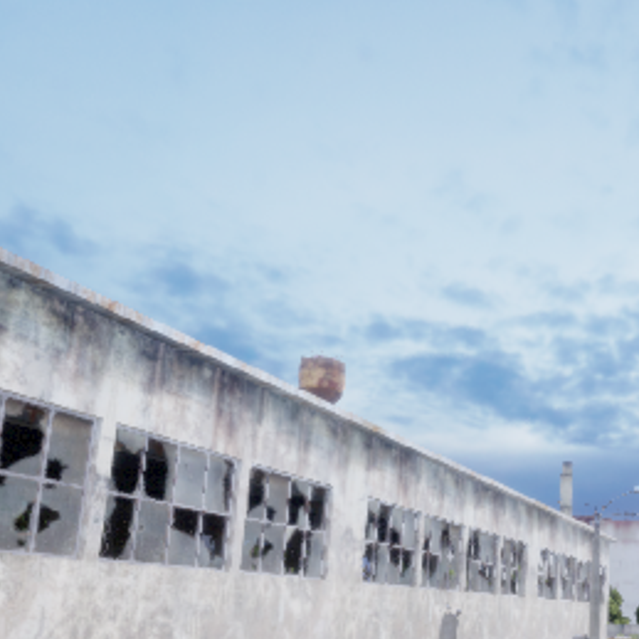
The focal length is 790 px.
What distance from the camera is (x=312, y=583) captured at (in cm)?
2069

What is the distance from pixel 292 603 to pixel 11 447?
622 inches

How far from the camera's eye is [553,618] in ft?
127

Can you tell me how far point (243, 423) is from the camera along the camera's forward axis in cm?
1918

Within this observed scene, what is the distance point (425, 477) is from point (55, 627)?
15346 millimetres

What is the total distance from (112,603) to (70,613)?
3.07ft

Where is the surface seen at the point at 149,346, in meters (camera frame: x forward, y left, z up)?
(17.08, 3.24, -0.76)

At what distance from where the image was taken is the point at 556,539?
40.2 metres

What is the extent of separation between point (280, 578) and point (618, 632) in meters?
60.4

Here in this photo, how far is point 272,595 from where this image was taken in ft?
63.1

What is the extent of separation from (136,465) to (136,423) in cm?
1967

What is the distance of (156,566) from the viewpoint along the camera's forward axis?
16.3m

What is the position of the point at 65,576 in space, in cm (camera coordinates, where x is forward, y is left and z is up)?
(1456, 438, -468)

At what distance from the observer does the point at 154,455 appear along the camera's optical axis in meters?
20.8

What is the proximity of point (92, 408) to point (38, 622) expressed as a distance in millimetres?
3914

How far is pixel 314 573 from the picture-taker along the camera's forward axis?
26.4 meters

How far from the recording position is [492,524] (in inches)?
1268

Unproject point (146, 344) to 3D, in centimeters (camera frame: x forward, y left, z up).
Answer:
(1703, 328, -71)
